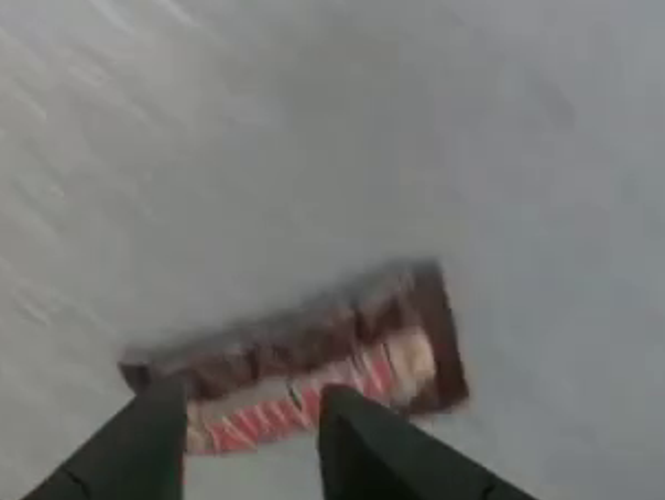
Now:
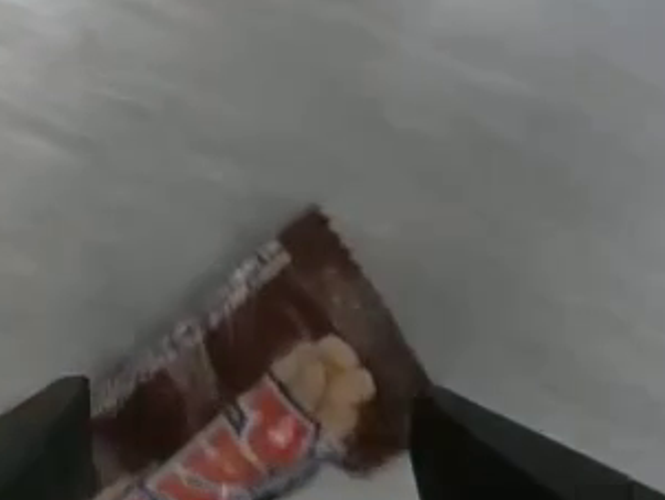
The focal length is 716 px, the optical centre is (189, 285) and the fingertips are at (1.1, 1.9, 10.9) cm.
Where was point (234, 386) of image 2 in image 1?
[366, 344]
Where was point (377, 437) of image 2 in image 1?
[449, 388]
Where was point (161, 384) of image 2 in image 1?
[325, 332]
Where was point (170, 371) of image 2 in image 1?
[329, 330]
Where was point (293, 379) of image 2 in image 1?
[393, 353]
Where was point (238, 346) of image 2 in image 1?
[371, 327]
